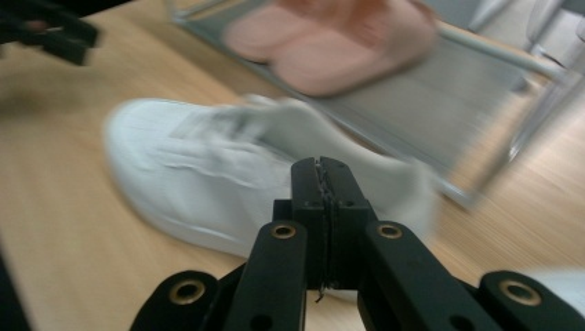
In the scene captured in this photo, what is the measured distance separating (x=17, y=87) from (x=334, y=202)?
467 mm

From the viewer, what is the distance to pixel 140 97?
0.358 meters

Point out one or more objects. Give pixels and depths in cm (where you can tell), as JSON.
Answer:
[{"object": "sneaker", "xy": [228, 178]}, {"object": "slippers", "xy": [330, 42], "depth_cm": 37.0}]

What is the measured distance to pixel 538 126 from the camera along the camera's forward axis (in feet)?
1.043

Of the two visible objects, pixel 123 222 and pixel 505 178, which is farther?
pixel 505 178

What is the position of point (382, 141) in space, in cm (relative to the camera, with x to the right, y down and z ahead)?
(9.4, -2.5, 30.6)

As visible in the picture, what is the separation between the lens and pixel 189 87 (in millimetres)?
368

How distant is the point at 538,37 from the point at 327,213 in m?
1.957

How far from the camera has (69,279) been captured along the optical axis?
0.745 feet

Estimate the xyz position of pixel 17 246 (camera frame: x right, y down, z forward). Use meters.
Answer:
(-0.225, 0.066, 0.244)

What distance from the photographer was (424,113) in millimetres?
332

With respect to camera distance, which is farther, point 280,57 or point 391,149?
point 280,57

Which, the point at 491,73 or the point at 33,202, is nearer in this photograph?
the point at 33,202

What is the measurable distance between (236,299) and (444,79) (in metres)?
0.398

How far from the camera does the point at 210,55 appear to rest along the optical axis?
0.410m

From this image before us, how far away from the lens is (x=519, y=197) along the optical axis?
268 mm

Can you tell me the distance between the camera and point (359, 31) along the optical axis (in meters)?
0.400

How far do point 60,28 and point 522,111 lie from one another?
51.7 centimetres
